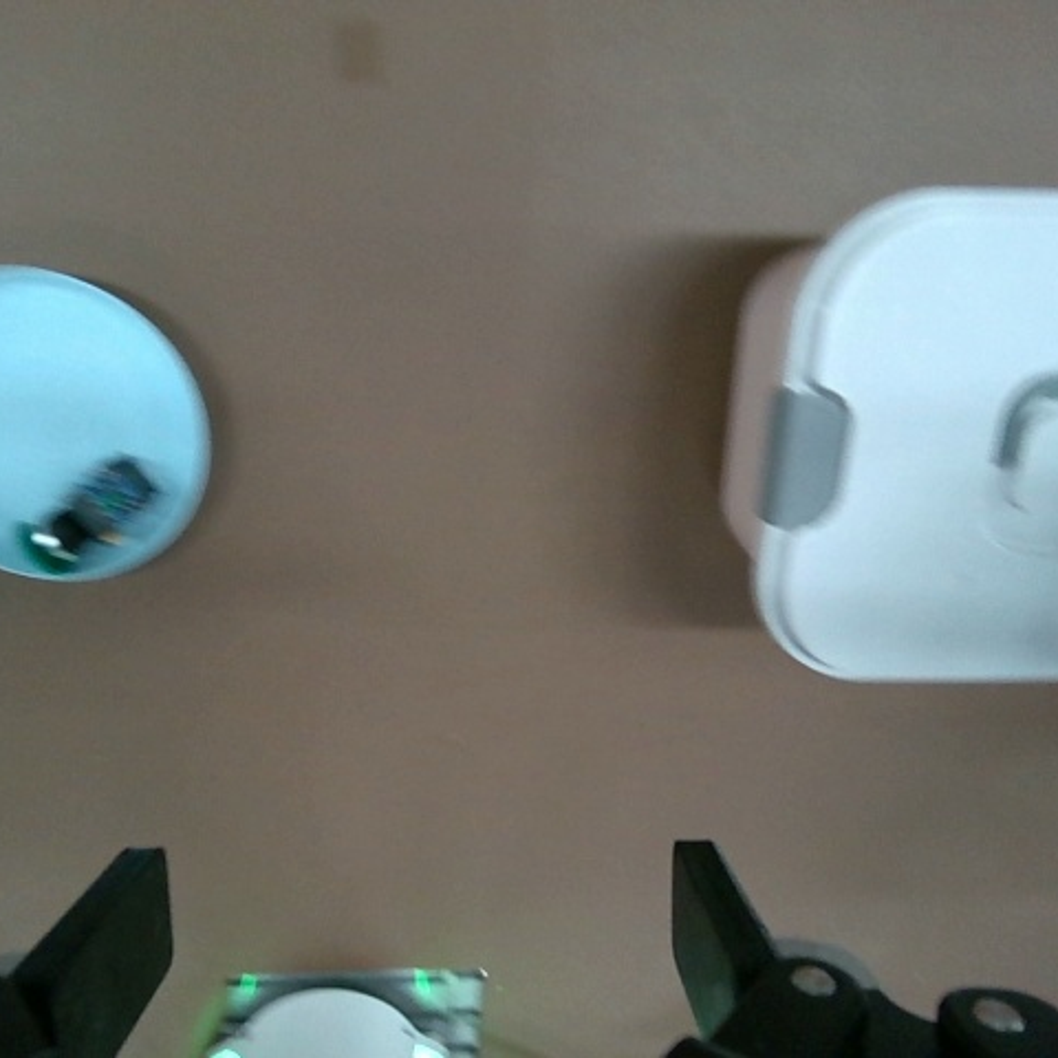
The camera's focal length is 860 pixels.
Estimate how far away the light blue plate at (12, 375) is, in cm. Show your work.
True size ≈ 18.2 cm
Edge pixels: (1, 566), (73, 278)
Size in the image = √((73 − 1)² + (566 − 278)²) = 297 px
Distance from the camera = focal length × true size ÷ size in the image = 860 × 18.2 ÷ 297 = 52.7 cm
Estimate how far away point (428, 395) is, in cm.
52.5
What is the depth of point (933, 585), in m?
0.418
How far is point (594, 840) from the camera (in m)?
0.639
